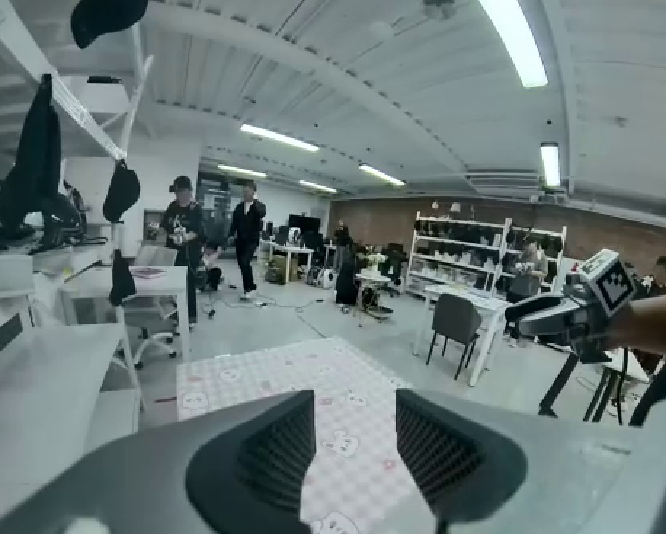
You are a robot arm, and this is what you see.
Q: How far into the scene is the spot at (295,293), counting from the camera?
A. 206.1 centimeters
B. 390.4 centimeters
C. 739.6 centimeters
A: B
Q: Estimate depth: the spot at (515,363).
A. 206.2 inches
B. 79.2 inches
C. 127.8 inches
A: B
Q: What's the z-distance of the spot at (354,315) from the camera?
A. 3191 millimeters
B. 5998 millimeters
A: A
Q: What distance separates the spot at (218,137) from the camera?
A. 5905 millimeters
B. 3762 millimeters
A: B
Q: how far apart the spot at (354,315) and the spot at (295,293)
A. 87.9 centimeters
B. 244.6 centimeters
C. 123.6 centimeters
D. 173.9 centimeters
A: C
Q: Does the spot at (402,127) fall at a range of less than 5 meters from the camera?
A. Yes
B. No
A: A
